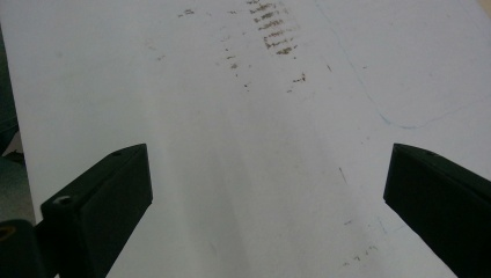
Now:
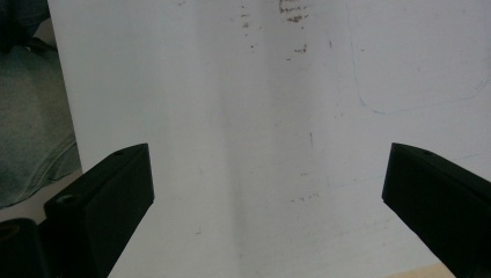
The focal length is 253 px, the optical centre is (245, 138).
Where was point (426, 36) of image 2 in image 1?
[423, 43]
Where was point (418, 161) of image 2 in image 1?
on the gripper
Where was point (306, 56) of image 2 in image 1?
[307, 84]
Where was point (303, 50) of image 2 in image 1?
[303, 79]
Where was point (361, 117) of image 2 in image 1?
[391, 137]
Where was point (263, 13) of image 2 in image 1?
[249, 51]
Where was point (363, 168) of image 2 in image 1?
hidden
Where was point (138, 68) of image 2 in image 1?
[118, 133]
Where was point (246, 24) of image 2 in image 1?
[234, 65]
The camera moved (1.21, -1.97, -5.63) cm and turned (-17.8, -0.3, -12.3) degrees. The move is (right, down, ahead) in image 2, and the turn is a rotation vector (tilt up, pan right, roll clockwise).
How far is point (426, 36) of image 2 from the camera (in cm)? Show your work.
In image 1: (423, 43)
Lens distortion: small
Without the rotation = (423, 43) rotated by (17.8, 0.3, 12.3) degrees = (482, -11)
Shift in x = 482 − 426 = 56 px
Pixels from centre = 482 − 245 = 237 px
Depth = (focal length × move right − pixels from centre × move ahead) / shift = (253 × 1.21 − 237 × (-5.63)) / 56 = (306.13 − (-1334.31)) / 56 = 1640.44 / 56 = 29.3 cm
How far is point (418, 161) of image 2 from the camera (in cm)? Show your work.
In image 1: it moves with the camera, so can't triangulate
Depth ≈ 8.1 cm
